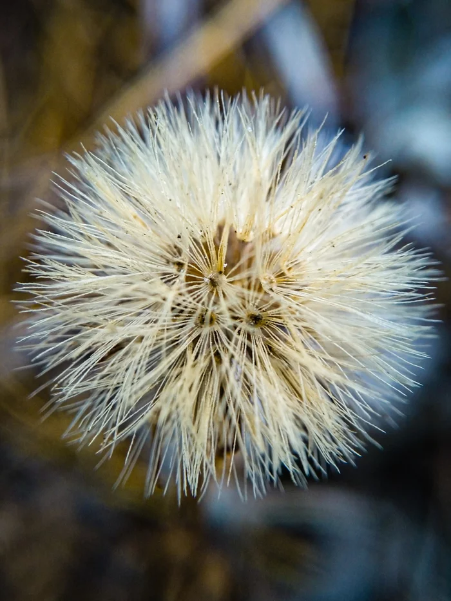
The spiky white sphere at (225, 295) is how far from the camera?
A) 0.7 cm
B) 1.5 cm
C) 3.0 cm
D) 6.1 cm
C)
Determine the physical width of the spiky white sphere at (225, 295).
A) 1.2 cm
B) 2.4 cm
B)
